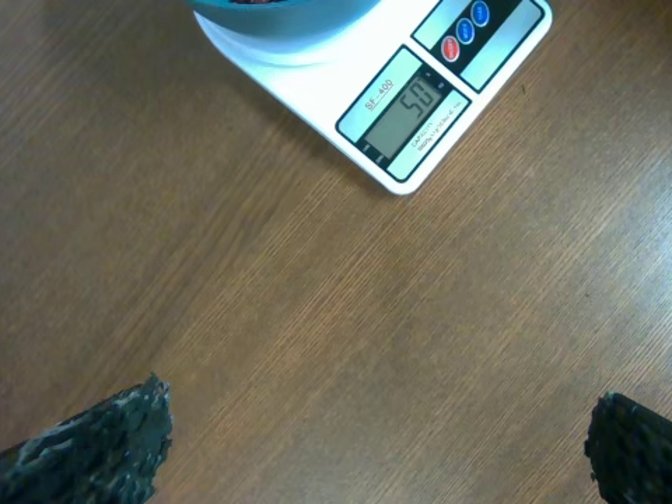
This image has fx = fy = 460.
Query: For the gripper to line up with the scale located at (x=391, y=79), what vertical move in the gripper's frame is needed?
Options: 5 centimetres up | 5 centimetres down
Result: 5 centimetres up
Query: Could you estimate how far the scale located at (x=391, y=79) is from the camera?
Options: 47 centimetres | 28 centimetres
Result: 28 centimetres
